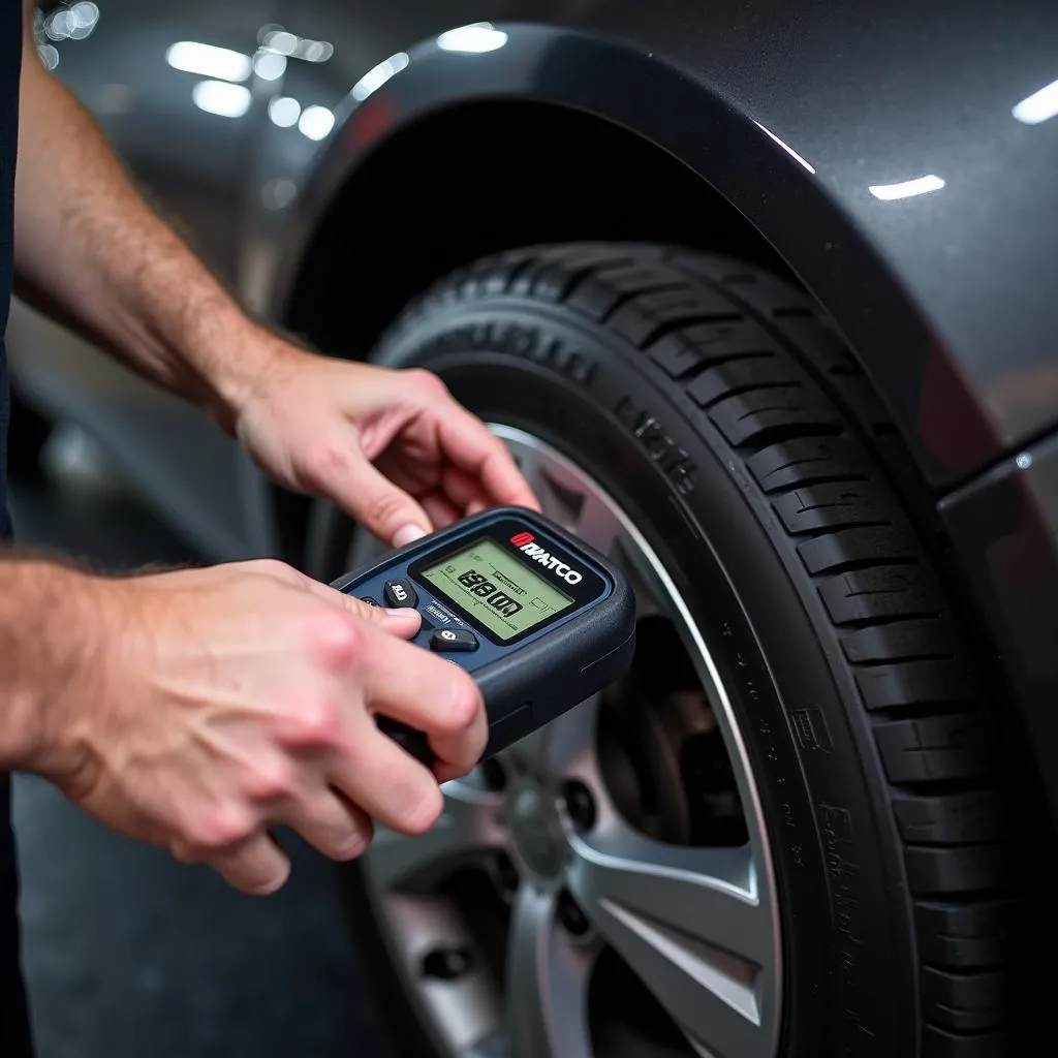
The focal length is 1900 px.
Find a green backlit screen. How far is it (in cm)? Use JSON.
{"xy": [496, 588], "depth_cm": 68.5}
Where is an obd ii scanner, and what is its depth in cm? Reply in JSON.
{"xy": [508, 616], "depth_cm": 67.0}
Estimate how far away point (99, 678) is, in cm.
56.2
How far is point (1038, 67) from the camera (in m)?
0.610
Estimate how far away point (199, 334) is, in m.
0.786
